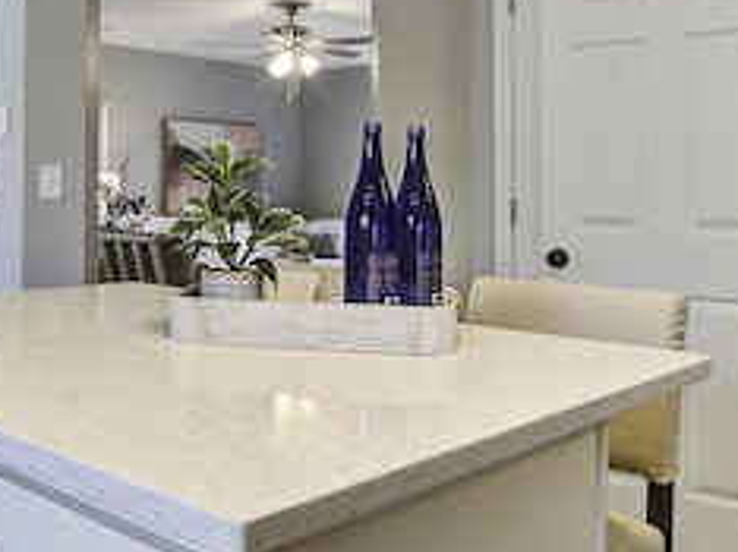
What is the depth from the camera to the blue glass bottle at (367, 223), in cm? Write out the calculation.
Edge pixels: (368, 120), (372, 304)
True span parallel to the image plane ≈ 28.8 cm
Span in pixels = √((372 − 368)² + (304 − 120)²) = 184 px
Focal length ≈ 940 px
Depth = focal length × true span ÷ span in pixels = 940 × 28.8 ÷ 184 = 147.1 cm
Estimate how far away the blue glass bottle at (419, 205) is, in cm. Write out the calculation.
Edge pixels: (415, 124), (420, 305)
True span parallel to the image plane ≈ 27.8 cm
Span in pixels = √((420 − 415)² + (305 − 124)²) = 181 px
Depth = focal length × true span ÷ span in pixels = 940 × 27.8 ÷ 181 = 144.4 cm
